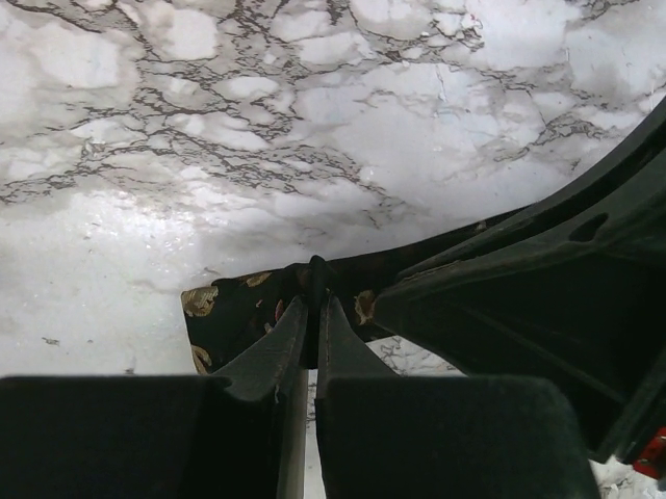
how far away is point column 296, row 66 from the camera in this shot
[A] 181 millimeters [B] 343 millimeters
[A]
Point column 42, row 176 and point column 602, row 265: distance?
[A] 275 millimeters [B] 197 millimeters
[B]
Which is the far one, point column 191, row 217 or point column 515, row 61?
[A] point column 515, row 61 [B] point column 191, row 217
[A]
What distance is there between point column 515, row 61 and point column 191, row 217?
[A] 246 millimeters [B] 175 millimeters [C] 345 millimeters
[B]
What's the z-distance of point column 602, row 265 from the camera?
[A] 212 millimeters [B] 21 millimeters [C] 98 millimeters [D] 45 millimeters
[C]
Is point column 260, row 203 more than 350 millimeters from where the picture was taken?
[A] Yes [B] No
[B]
